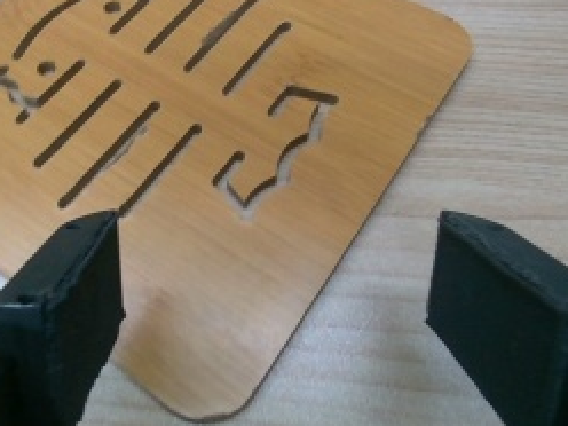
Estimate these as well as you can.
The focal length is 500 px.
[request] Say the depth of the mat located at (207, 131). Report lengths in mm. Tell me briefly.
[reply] I'd estimate 141 mm.
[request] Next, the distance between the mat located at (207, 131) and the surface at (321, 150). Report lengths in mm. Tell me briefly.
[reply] I'd say 33 mm.
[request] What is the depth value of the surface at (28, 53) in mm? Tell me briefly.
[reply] Around 152 mm.
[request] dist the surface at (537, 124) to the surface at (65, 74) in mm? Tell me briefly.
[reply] About 141 mm.
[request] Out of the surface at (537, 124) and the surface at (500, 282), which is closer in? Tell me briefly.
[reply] The surface at (500, 282) is closest.
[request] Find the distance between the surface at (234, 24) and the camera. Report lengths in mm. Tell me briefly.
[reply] Looks like 160 mm.
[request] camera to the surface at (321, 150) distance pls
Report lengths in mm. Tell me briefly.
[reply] The camera is 140 mm from the surface at (321, 150).
